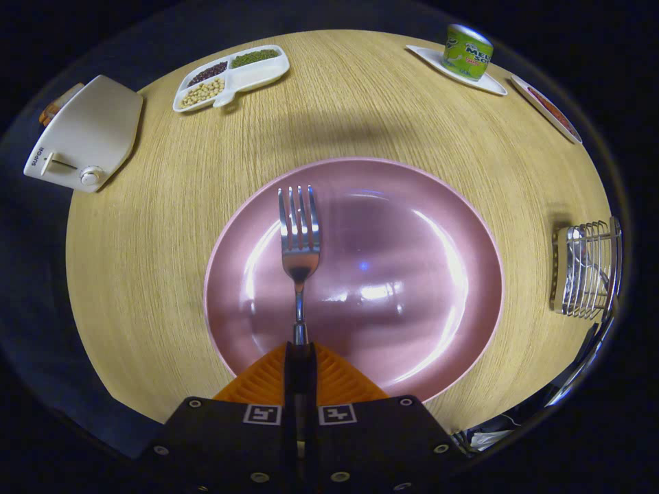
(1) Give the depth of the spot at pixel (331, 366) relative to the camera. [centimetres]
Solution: 10.2 cm.
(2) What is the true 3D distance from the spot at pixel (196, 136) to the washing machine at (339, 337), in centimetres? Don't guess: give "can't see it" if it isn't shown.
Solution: can't see it
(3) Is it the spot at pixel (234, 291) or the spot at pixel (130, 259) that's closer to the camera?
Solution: The spot at pixel (234, 291).
